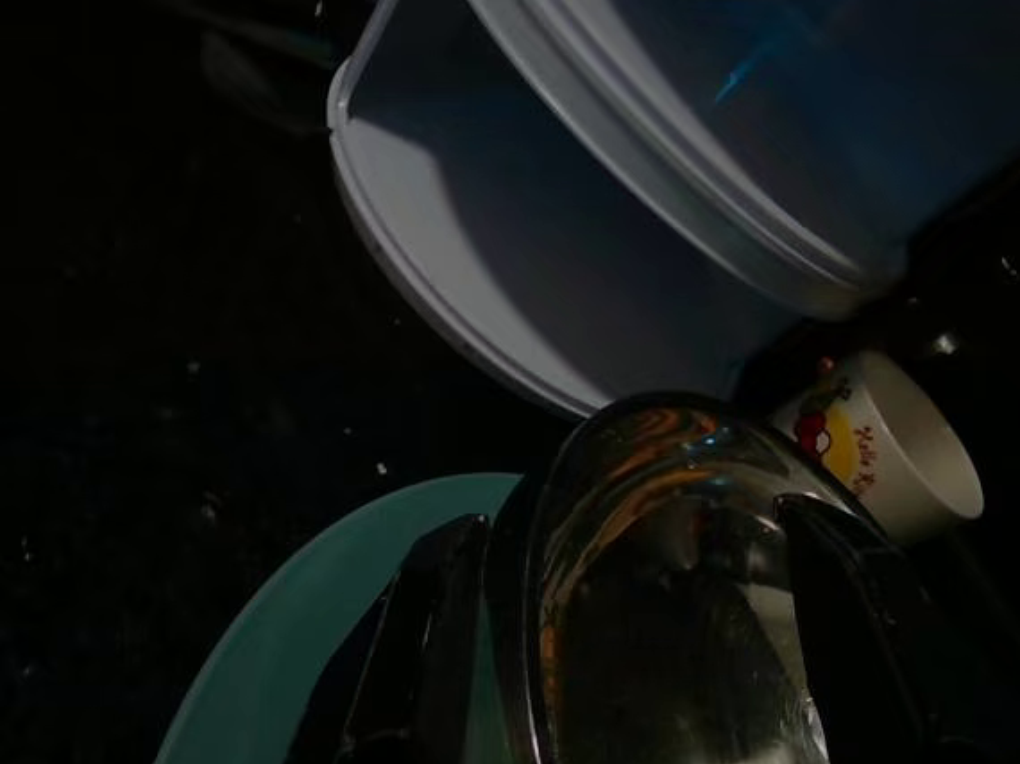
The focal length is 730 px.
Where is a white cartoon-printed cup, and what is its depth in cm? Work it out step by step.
Position in the image: (895, 448)
Edge pixels: (819, 379), (959, 520)
Span in pixels = √((959 - 819)² + (520 - 379)²) = 199 px
Real span ≈ 9.0 cm
Depth = focal length × real span / span in pixels = 730 × 9.0 / 199 = 33.0 cm
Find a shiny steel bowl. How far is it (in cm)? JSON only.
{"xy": [698, 625], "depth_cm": 17.3}
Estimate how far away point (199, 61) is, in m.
0.30
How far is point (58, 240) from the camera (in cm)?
20.7
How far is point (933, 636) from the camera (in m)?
0.08
